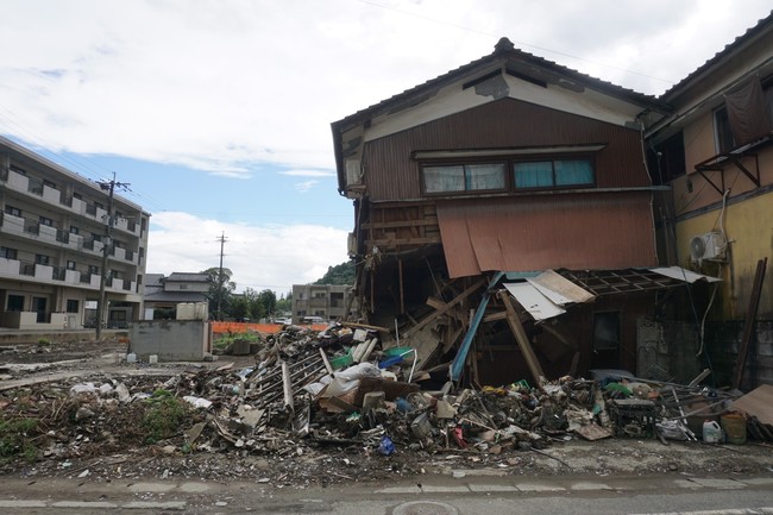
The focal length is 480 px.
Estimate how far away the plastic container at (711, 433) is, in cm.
737.9
